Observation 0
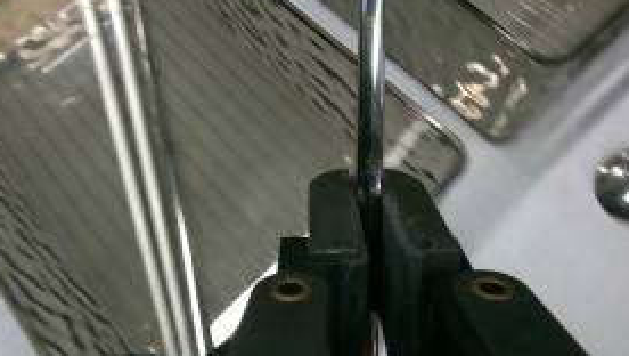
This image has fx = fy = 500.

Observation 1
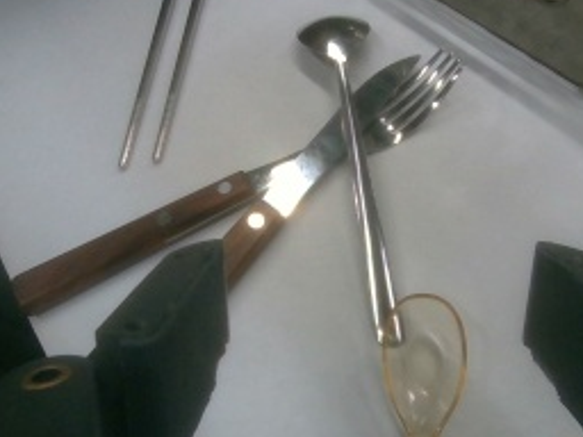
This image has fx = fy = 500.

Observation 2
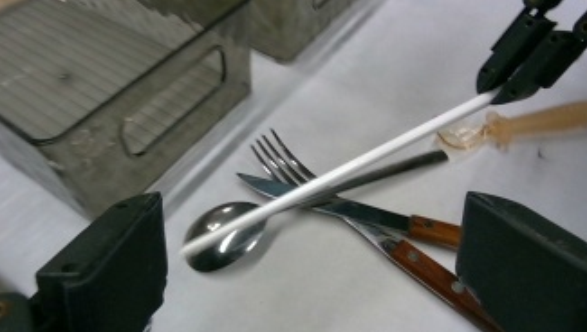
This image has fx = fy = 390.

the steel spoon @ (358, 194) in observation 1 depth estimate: 19.8 cm
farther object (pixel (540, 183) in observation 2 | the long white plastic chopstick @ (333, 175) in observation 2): pixel (540, 183) in observation 2
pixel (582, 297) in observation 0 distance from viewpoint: 22.5 cm
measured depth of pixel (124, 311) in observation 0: 23.9 cm
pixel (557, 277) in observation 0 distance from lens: 22.9 cm
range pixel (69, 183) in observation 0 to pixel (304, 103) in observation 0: 13.4 cm
